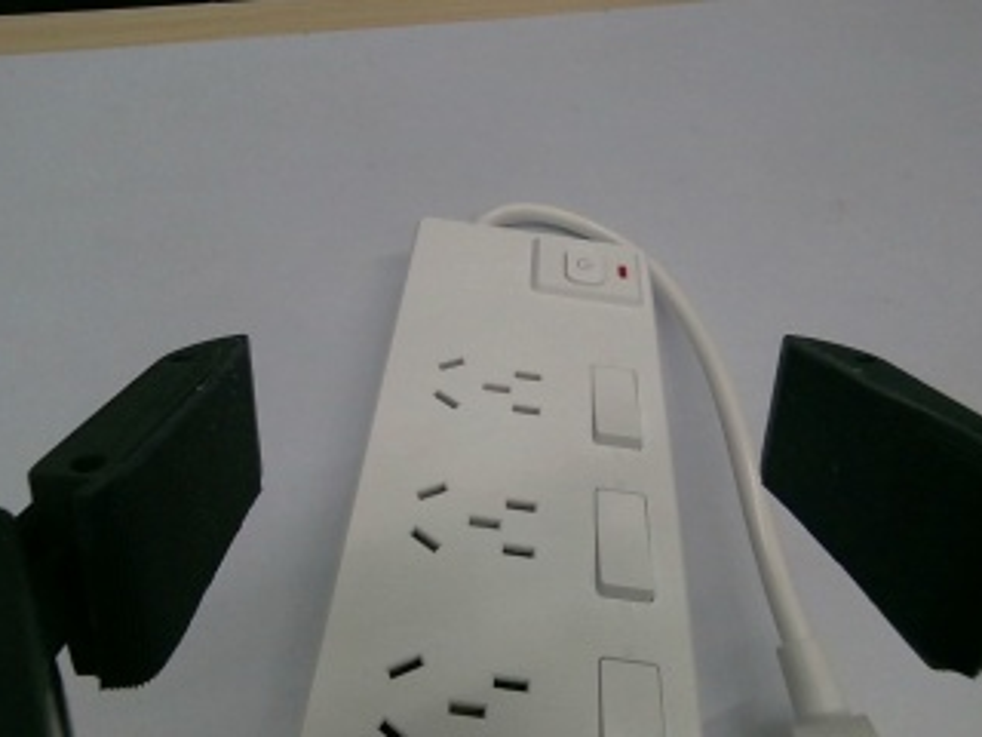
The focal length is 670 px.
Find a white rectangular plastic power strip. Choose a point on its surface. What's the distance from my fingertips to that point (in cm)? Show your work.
Where the fingertips would meet: pixel (526, 413), depth ≈ 11.4 cm
White rectangular plastic power strip: pixel (507, 631), depth ≈ 15.3 cm
Ahead = object depth − fingertip depth = 15.3 − 11.4 = 3.9 cm
Right of the fingertips ≈ -0.1 cm
Down from the fingertips ≈ 5.3 cm
Total distance = √(ahead² + right² + down²) = √(3.9² + (-0.1)² + 5.3²) = 6.6 cm
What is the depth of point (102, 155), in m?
0.29
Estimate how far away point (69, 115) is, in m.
0.31
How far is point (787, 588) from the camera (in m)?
0.16
